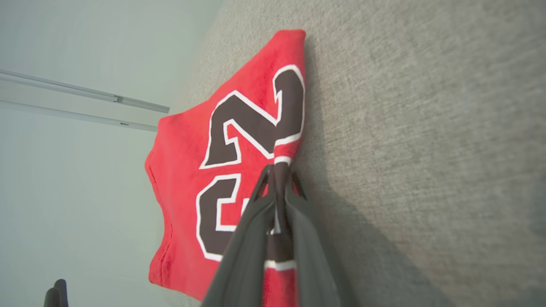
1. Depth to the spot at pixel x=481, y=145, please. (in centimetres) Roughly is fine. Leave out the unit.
6
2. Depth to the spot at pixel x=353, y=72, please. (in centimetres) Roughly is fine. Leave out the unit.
10
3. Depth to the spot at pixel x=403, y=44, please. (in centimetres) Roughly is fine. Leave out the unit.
9
